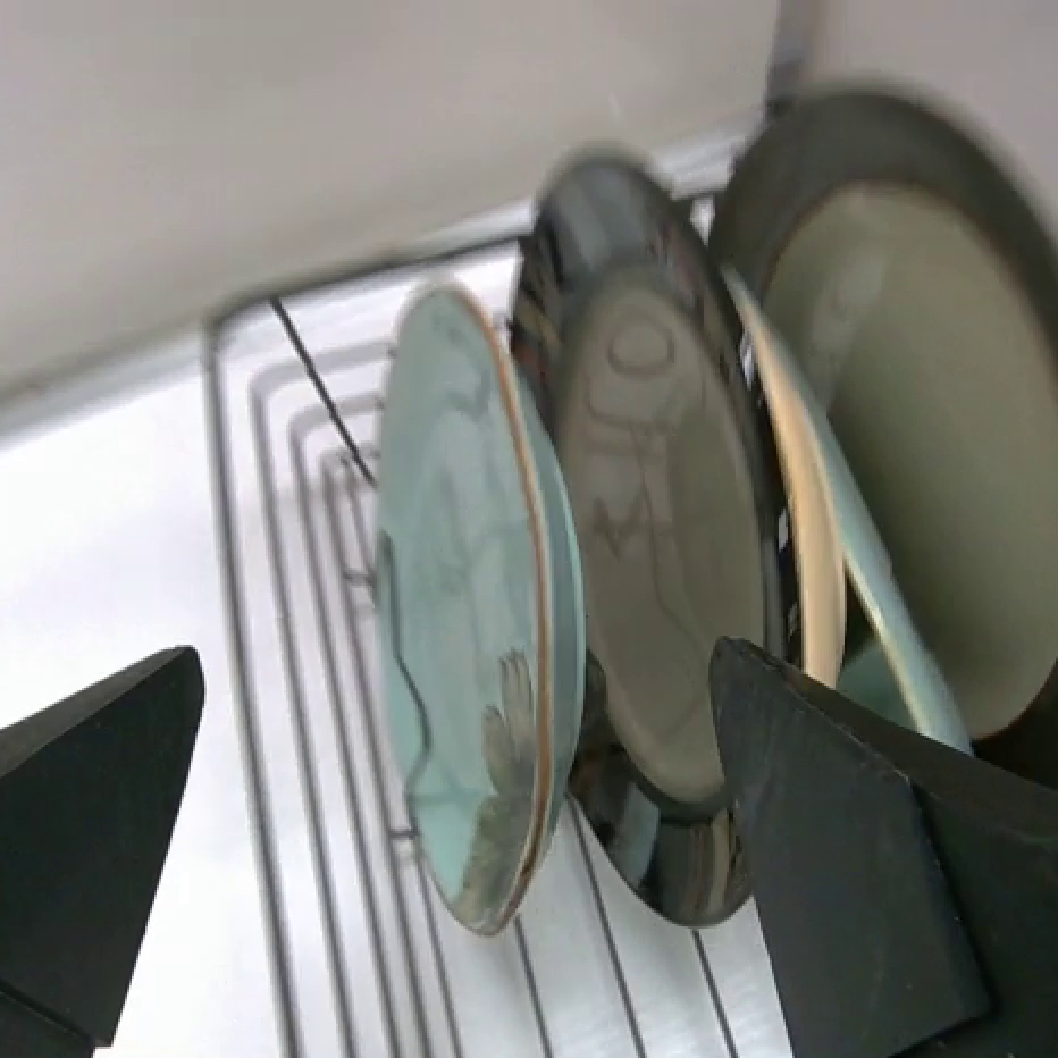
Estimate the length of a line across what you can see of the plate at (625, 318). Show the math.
Physical span ≈ 19.6 cm
Opposite edges: (614, 152), (716, 919)
Apparent span = √((716 - 614)² + (919 - 152)²) = 774 px
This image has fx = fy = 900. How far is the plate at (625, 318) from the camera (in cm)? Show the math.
Depth = focal length × physical span / apparent span = 900 × 19.6 / 774 = 22.8 cm
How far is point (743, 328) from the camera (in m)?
0.190
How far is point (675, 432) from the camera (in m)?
0.238
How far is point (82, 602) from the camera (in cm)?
41.5
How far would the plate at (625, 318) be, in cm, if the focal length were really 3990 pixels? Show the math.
Depth = focal length × physical span / apparent span = 3990 × 19.6 / 774 = 101.0 cm
